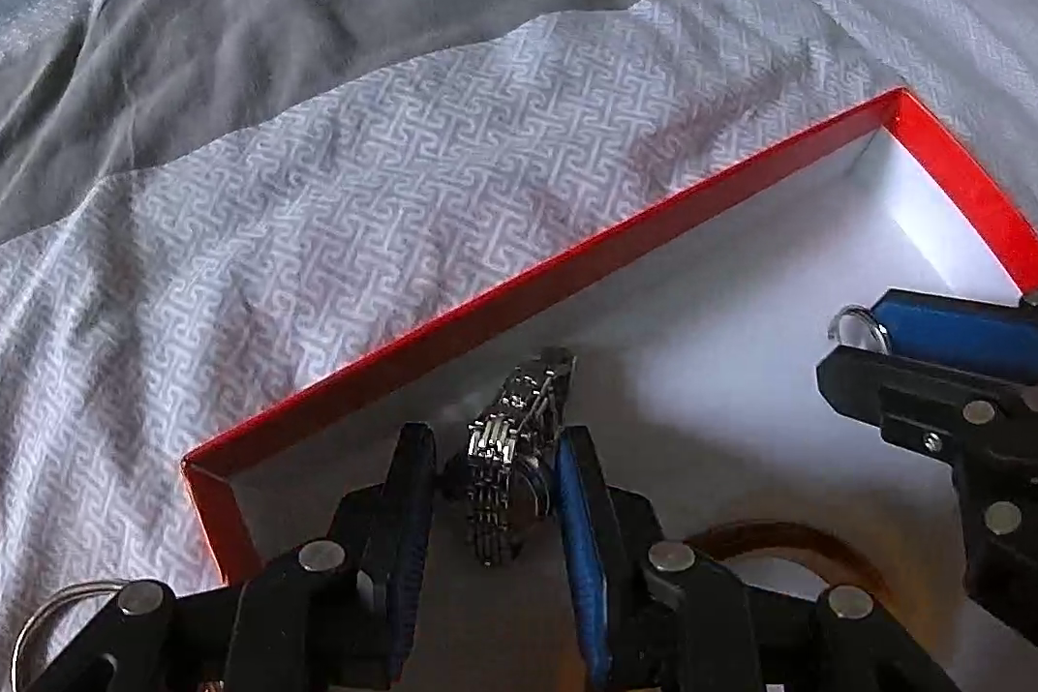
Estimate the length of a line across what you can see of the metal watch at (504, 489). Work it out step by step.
Physical size: about 4.4 cm
Edges: (493, 565), (525, 363)
Size in the image = sqrt((525 - 493)^2 + (565 - 363)^2) = 205 px
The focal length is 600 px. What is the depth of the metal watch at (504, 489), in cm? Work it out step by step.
Distance = focal length * physical size / size in the image = 600 * 4.4 / 205 = 12.9 cm
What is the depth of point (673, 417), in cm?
13.2
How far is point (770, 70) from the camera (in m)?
0.19
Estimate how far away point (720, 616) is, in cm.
6.2
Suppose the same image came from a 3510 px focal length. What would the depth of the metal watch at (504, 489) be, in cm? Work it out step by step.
Distance = focal length * physical size / size in the image = 3510 * 4.4 / 205 = 75.3 cm
